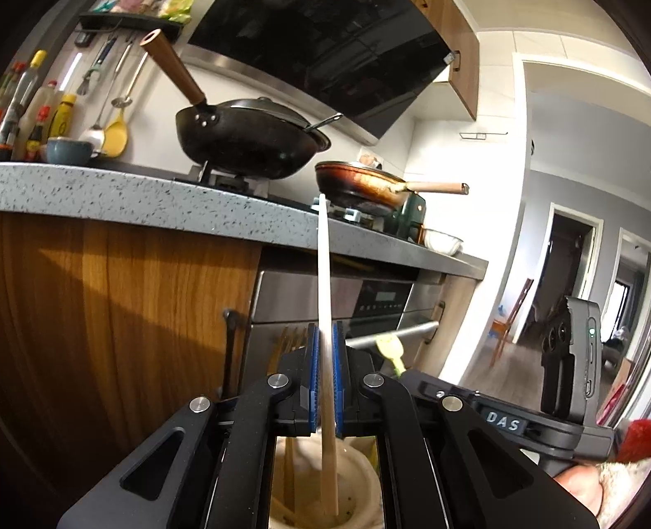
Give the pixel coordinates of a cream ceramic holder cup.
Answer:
(360, 479)

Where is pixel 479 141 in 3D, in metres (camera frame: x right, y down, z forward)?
(0.763, -0.615, 0.983)

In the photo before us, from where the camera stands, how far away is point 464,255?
1035 mm

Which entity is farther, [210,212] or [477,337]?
[477,337]

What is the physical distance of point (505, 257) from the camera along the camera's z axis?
901mm

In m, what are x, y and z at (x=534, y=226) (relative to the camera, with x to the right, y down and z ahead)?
(2.864, -0.535, 2.591)

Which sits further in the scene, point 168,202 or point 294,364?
point 168,202

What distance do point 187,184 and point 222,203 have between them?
0.041 meters

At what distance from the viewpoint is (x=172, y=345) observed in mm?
255

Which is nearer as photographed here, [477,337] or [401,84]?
[401,84]

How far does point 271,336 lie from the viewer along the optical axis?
35.1 centimetres

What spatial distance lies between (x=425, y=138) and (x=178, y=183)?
4.576 ft

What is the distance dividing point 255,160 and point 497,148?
1.117 meters

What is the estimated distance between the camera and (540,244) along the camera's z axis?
2517 millimetres

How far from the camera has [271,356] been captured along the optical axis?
1.186ft

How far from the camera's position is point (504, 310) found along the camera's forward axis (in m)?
2.793

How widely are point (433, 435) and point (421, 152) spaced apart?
57.06 inches

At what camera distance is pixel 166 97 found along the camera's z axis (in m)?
0.534
